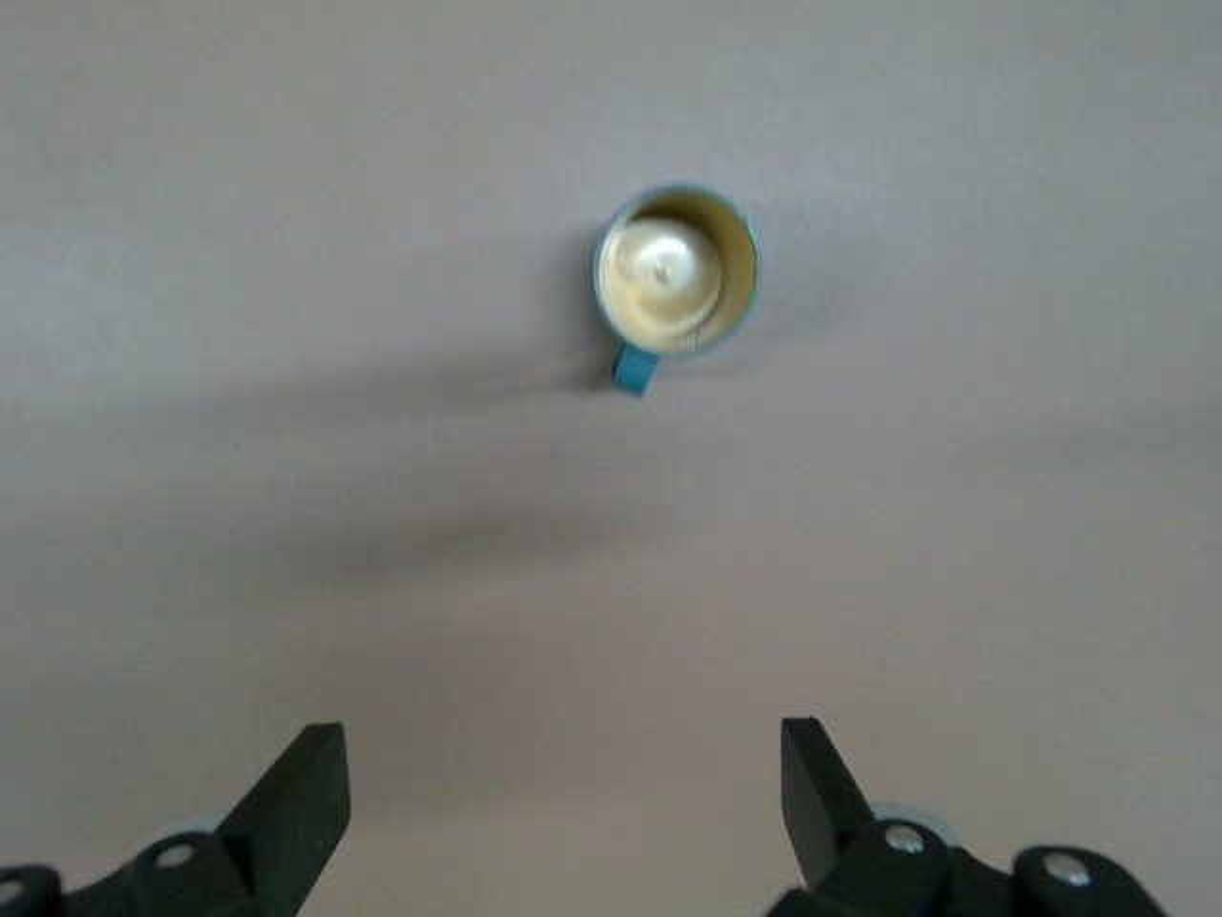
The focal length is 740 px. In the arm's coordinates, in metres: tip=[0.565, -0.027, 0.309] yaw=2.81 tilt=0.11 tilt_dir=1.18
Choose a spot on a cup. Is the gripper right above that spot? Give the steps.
Cup: pixel (678, 272)
Spot straight below the gripper: (596, 446)
Gap right in the image ≈ 0.051 m
Gap up in the image ≈ 0.107 m
Image right, in the arm's axes = (cos(yaw), sin(yaw)) = (cos(2.81), sin(2.81)) = (-0.946, 0.326)
Image up, in the arm's axes = (-sin(yaw), cos(yaw)) = (-0.326, -0.946)
Move = gap right × image right + gap up × image up = 0.051 × (-0.946, 0.326) + 0.107 × (-0.326, -0.946) = (-0.083, -0.085) m
New position = tip + move = (0.565, -0.027) + (-0.083, -0.085) = (0.482, -0.112) m
Distance to move = √((-0.083)² + (-0.085)²) = 0.119 m
Lined up (within 0.02 m)? 0.119 ≥ 0.02, so no
